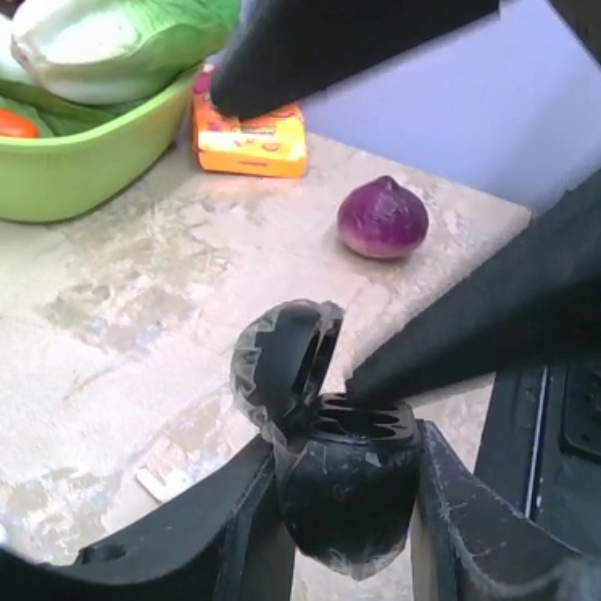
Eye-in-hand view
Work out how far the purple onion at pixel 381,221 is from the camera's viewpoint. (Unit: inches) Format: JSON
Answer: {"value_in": 19.7}
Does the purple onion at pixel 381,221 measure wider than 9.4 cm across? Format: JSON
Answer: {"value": false}
